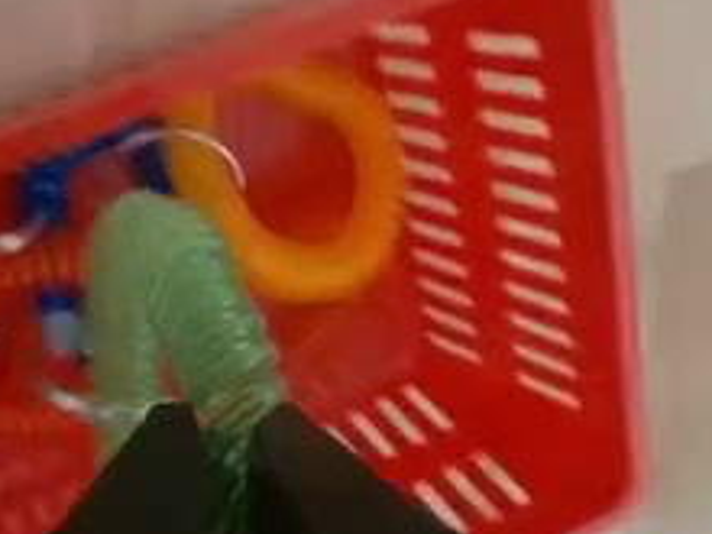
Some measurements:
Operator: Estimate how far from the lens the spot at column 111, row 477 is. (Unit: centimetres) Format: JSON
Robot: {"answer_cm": 8.3}
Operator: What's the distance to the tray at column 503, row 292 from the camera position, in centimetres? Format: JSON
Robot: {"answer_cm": 21.2}
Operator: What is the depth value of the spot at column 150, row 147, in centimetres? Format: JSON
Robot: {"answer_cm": 19.1}
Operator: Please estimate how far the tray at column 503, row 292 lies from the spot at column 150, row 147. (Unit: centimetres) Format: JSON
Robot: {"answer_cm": 7.4}
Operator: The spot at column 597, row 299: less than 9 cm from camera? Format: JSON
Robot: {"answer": false}
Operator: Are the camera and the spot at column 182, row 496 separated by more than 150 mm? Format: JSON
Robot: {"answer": false}
